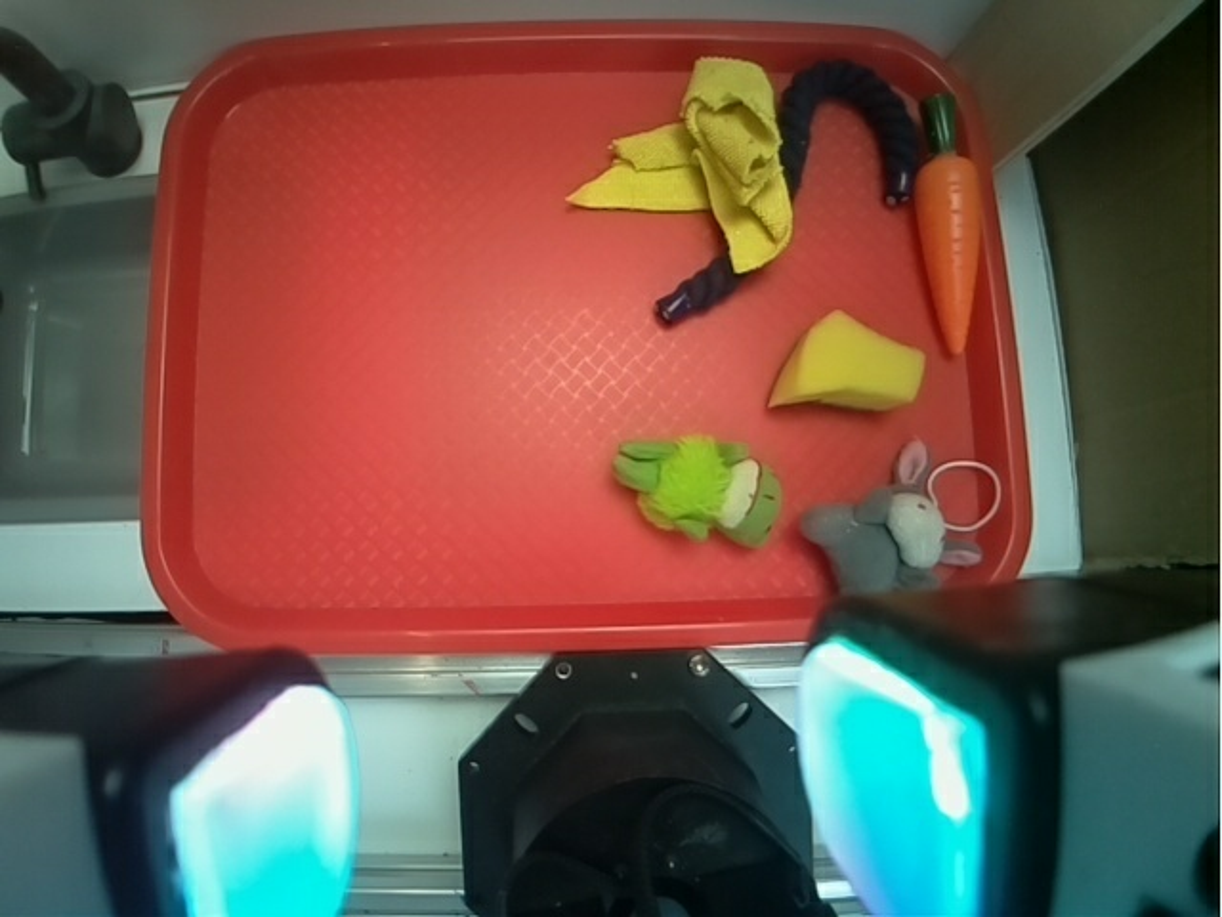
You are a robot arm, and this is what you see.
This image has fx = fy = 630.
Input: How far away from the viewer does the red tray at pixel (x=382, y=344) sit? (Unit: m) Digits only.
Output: 0.300
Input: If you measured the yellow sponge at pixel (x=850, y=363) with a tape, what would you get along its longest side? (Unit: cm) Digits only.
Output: 6.4
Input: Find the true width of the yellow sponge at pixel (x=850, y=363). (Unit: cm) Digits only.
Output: 4.2
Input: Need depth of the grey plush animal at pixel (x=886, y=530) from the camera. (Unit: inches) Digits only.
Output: 10.8
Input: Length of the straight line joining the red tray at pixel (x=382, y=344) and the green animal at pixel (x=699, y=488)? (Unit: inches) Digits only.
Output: 6.4
